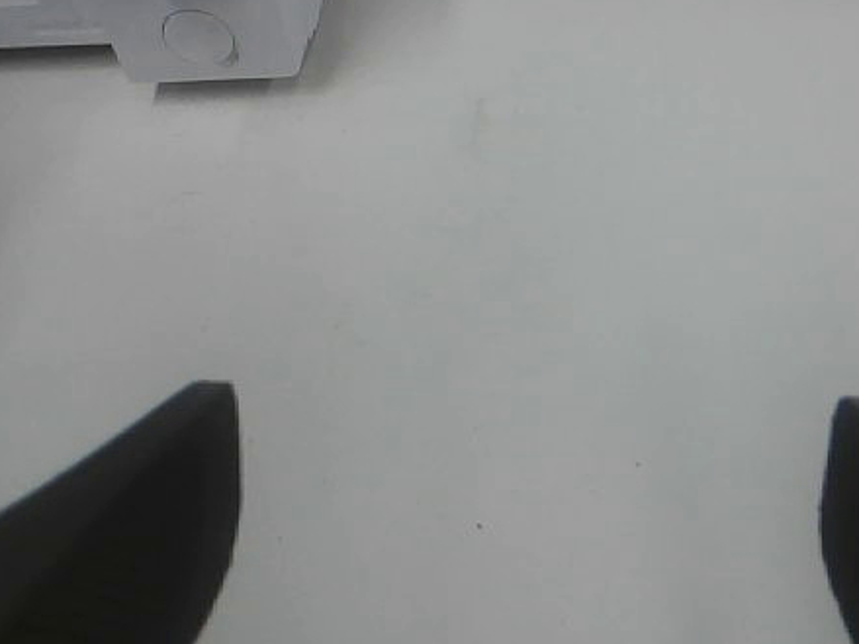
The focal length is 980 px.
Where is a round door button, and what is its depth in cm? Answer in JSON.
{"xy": [196, 34], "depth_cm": 50.3}
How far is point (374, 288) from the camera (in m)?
0.442
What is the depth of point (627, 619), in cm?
33.6
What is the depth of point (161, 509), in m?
0.092
